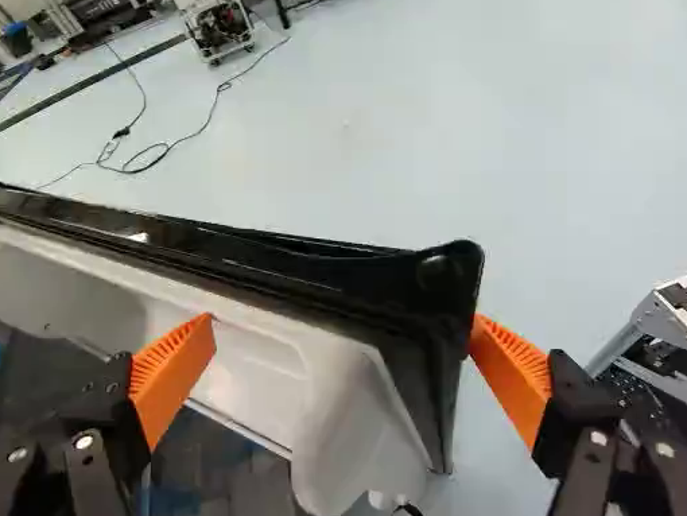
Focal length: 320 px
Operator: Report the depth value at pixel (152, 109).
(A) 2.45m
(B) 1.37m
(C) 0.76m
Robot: A
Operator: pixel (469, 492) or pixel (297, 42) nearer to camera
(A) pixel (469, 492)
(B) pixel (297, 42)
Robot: A
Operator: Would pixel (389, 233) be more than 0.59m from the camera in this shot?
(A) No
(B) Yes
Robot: B
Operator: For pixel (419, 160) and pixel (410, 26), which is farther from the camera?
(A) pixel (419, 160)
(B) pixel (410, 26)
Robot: B
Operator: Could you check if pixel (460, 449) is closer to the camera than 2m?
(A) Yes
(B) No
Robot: A
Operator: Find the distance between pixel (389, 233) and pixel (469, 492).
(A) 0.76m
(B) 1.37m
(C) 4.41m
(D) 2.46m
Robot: A
